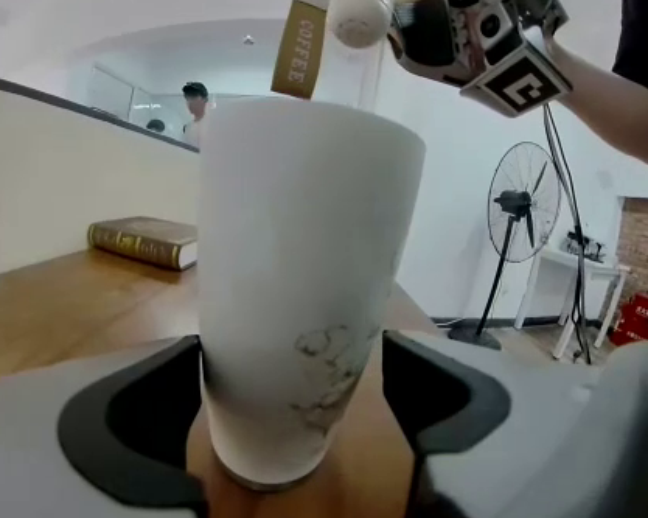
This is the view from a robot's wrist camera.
<question>From where this photo was taken, how far away is the surface at (101, 91)? Tell me briefly.</question>
<answer>Somewhere near 1.8 meters.</answer>
<question>Find the distance between the surface at (168, 274) and the camera. Answer in a sentence.</question>
<answer>It's 0.3 meters away.</answer>
<question>Give the depth of the surface at (233, 27) relative to the camera. Tell me briefly.</question>
<answer>Roughly 1.2 meters.</answer>
<question>How far from the surface at (233, 27) is the surface at (95, 234)? Answer in a sentence.</question>
<answer>The distance is about 2.0 meters.</answer>
<question>what is the distance from camera to the surface at (404, 269) minus the distance to the surface at (170, 215)
Tell me briefly.</question>
<answer>1.1 meters more distance.</answer>
<question>How far is the surface at (490, 173) from where the picture was taken? Answer in a sentence.</question>
<answer>It's roughly 1.6 meters from the lens.</answer>
<question>Estimate depth: the surface at (95, 234). Answer in a sentence.</question>
<answer>That's 0.3 meters.</answer>
